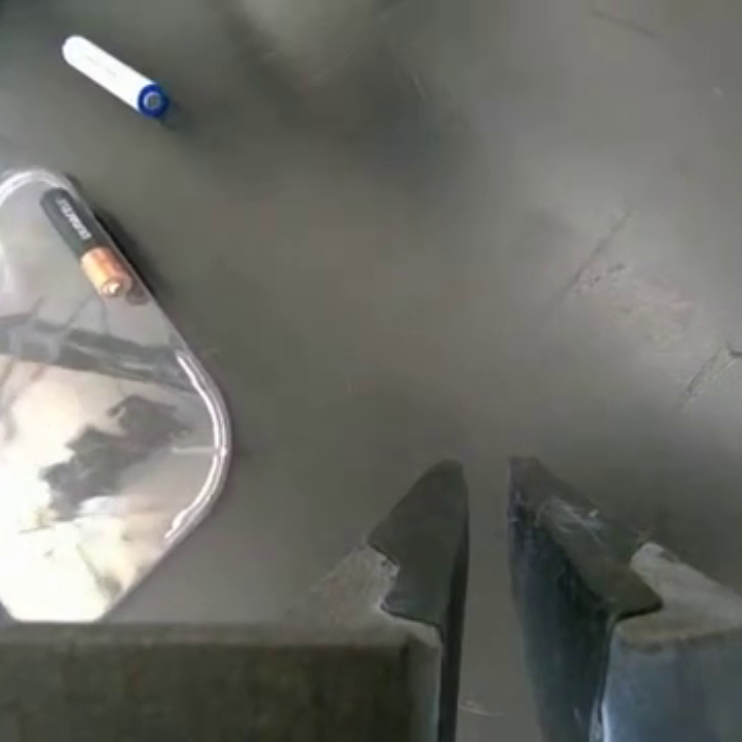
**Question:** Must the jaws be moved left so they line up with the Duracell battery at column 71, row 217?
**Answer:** yes

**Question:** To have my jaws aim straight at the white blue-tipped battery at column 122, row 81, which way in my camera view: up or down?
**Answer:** up

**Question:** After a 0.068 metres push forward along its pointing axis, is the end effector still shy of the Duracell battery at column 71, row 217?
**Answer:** yes

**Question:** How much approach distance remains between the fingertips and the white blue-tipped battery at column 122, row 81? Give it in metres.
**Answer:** 0.137

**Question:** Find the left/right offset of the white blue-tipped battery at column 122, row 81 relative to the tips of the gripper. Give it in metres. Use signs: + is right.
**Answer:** -0.104

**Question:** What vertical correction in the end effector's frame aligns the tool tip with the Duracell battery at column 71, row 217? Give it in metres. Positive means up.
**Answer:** 0.027

